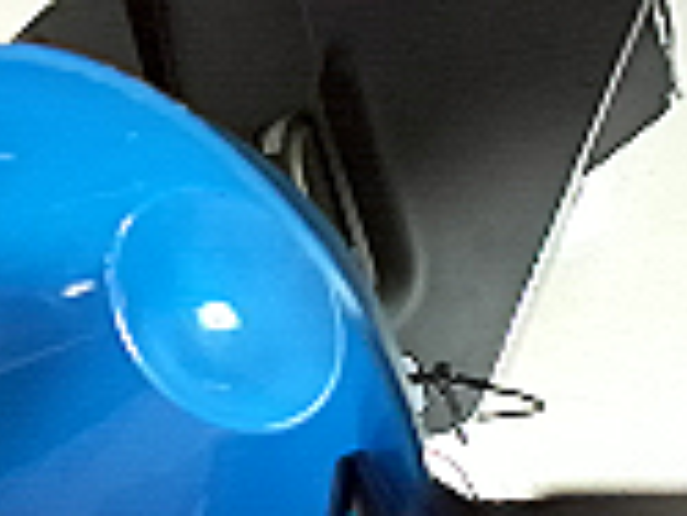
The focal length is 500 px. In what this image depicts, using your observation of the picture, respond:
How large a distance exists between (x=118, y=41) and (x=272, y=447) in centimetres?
49.3

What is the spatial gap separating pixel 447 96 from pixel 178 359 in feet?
0.975

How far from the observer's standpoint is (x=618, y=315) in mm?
681

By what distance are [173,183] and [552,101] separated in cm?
30.4

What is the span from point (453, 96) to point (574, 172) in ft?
0.343

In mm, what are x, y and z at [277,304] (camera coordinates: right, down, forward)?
(-23, 16, 170)

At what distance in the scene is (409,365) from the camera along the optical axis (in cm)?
42.1

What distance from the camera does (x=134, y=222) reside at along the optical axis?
180 mm

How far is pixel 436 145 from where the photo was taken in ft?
1.308

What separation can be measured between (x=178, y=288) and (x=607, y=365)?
677 millimetres

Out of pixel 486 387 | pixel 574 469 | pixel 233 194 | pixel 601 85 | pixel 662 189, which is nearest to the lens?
pixel 233 194

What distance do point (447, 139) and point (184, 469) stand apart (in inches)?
12.12

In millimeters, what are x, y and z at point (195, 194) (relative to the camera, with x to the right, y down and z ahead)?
(-52, -22, 169)

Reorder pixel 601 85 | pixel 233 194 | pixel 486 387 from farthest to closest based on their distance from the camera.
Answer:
1. pixel 486 387
2. pixel 601 85
3. pixel 233 194

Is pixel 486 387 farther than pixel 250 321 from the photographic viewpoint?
Yes

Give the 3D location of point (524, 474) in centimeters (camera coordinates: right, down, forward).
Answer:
(27.8, 33.6, 79.4)

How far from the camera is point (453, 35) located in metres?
0.385

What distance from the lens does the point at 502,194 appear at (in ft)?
1.281

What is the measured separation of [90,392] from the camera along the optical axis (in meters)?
0.188

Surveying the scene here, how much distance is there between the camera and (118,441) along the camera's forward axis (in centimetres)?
18.5

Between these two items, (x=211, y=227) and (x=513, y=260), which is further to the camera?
(x=513, y=260)

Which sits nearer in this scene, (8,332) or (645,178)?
(8,332)

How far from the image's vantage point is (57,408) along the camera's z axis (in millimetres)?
182
